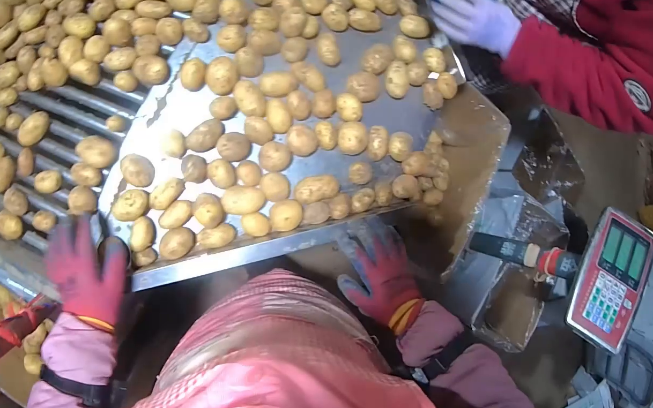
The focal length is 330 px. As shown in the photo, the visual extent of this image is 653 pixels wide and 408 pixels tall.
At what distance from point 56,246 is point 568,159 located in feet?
6.239

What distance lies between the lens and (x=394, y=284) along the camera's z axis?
458 mm

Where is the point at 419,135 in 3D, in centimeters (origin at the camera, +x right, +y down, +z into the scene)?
(17.1, -12.7, 58.1)

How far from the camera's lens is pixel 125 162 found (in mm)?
378

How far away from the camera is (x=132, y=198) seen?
1.257 feet

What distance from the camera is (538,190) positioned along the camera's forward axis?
1322 mm

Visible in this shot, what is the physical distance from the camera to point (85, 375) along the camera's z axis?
25.5 cm

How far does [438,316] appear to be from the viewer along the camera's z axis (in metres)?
0.400

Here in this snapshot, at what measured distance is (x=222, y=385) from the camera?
0.187 m

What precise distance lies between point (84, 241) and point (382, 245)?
0.403 metres

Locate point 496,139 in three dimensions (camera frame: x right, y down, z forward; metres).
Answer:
(0.401, -0.158, 0.695)

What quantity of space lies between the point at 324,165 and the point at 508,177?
0.979 m

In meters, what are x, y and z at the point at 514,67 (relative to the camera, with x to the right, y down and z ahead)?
(0.283, -0.207, 0.401)

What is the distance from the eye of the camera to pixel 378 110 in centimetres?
55.1

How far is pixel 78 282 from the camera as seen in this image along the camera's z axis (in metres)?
0.305
